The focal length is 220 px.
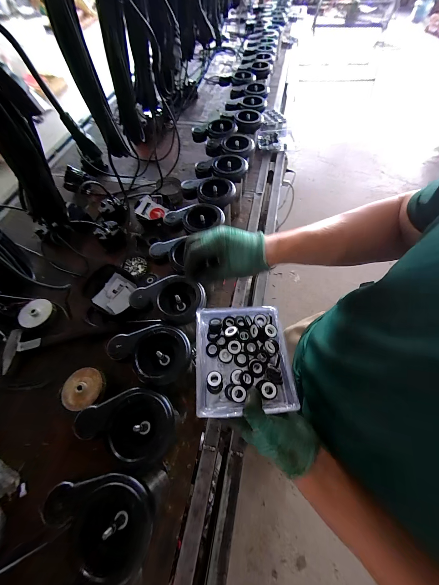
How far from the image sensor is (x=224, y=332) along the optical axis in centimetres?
39.6

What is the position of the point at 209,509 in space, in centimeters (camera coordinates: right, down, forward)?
(-4.4, 93.6, 96.1)

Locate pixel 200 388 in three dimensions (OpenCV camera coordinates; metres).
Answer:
(-0.029, 0.148, 0.344)

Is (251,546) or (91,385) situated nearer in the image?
(91,385)

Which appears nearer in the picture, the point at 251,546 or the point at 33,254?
the point at 33,254

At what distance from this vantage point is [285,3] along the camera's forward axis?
1.69m

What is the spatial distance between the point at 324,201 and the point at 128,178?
5.959 ft

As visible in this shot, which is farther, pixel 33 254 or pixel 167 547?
pixel 33 254

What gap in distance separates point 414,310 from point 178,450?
54.2 cm

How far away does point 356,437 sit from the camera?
0.25m

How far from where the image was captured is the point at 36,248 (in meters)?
0.80

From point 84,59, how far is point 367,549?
0.83m

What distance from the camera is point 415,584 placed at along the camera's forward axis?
0.21 meters

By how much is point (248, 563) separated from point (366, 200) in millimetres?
2641

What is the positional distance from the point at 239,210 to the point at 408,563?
2.913 feet

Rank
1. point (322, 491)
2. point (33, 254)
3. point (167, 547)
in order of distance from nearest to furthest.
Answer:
point (322, 491)
point (167, 547)
point (33, 254)

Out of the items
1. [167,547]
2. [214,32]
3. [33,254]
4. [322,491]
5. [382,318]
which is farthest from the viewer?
[33,254]

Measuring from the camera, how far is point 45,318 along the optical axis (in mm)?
646

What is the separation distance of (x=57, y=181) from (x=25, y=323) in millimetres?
713

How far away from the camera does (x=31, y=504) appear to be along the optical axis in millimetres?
480

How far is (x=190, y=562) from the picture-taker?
0.43m

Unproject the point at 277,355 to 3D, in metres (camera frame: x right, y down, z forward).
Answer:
(0.095, 0.104, 0.367)

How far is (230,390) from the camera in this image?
351 millimetres
